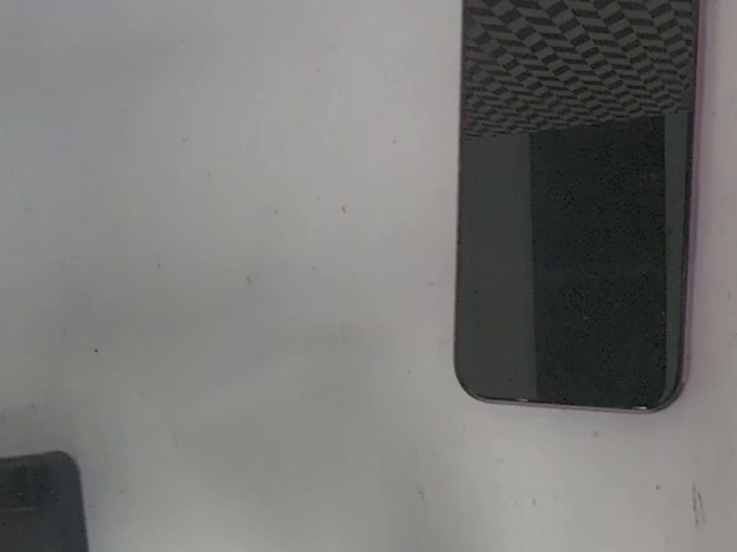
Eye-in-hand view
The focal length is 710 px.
<question>Let me know the depth of the spot at (534,153).
[A] 20.7 centimetres
[B] 12.6 centimetres</question>
<answer>A</answer>
<question>What's the distance to the flat phone near (577,119) from the camera position?
[A] 20.0 centimetres
[B] 10.0 centimetres
[C] 5.0 centimetres</question>
<answer>A</answer>
<question>Could you estimate how far the spot at (186,267) is from the camera?
[A] 27.6 centimetres
[B] 6.7 centimetres
[C] 17.2 centimetres
[D] 10.7 centimetres</question>
<answer>A</answer>
<question>Depth reading at the spot at (225,238)?
[A] 52.4 centimetres
[B] 26.8 centimetres
[C] 13.7 centimetres
[D] 102.2 centimetres</question>
<answer>B</answer>
<question>Looking at this photo, what's the depth of the spot at (579,282)?
[A] 10.3 centimetres
[B] 37.4 centimetres
[C] 71.5 centimetres
[D] 19.6 centimetres</question>
<answer>D</answer>
